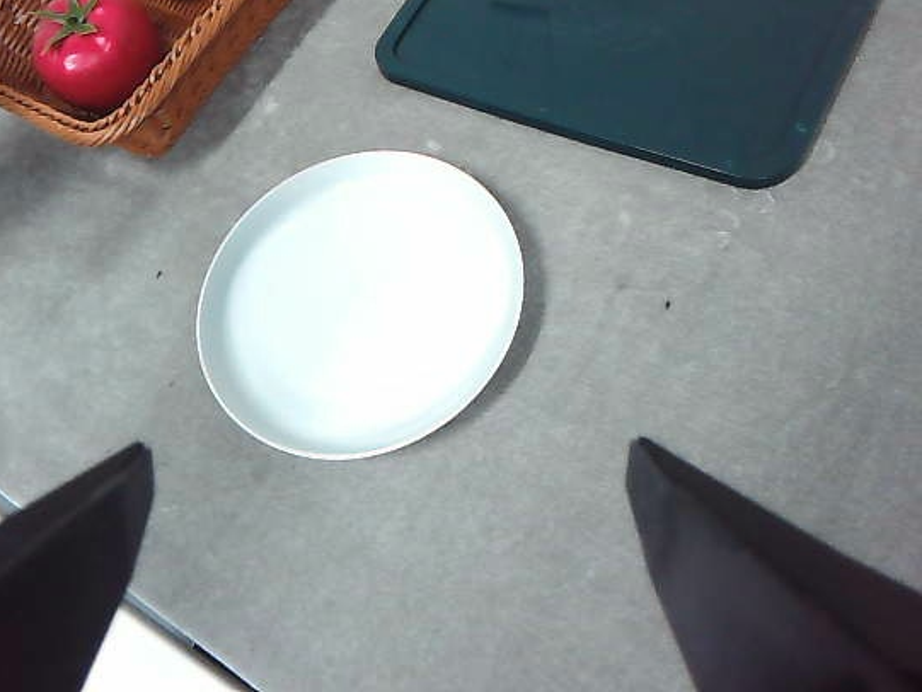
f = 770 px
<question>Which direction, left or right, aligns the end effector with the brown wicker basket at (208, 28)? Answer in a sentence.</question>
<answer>To center on the brown wicker basket, the arm must translate left.</answer>
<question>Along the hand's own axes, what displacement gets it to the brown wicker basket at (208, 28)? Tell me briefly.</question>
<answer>Move 0.114 m left, 0.045 m up and 0.406 m forward.</answer>
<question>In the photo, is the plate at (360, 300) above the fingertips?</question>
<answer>Yes.</answer>
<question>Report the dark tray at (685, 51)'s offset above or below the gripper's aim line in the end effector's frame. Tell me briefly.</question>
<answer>Move the gripper 0.034 m up.</answer>
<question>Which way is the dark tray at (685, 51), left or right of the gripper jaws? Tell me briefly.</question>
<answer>Measured against the claw, the dark tray lies right.</answer>
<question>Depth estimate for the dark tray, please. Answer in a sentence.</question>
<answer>The range from the camera to the dark tray is 0.450 m.</answer>
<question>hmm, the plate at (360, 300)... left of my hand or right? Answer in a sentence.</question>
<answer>With the gripper as reference, the plate at (360, 300) sits to the left.</answer>
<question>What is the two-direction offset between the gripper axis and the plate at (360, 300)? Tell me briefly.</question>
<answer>The gripper should go 0.017 m left and 0.095 m down.</answer>
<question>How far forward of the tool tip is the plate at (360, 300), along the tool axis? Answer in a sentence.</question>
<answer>Counting only the direction the gripper points, the plate at (360, 300) is ahead of the jaw tips by 0.294 m.</answer>
